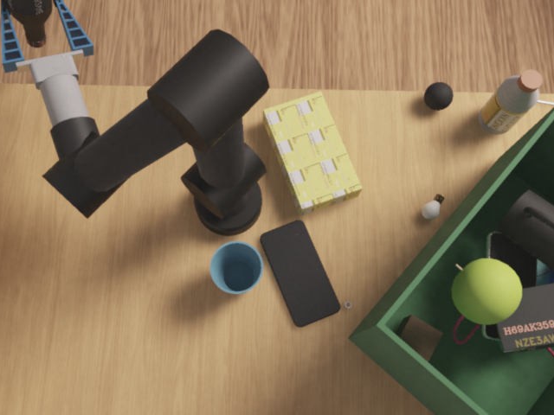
The bottle at 511,102 lies at roughly 86.2 cm from the camera.
The camera is separated from the point at 411,318 by 81.3 cm.
The camera is separated from the block at 419,335 by 80.6 cm.
In this image, the depth of the point at 549,374 is roughly 84.4 cm.
From the viewpoint of this photo, the point at 526,354 is 85.1 cm away.
The box at 311,153 sits deeper in the scene than the point at 458,410, by 20.9 cm.
Between the point at 467,86 and the ball at 438,96, the one more in the foreground is the ball at 438,96.
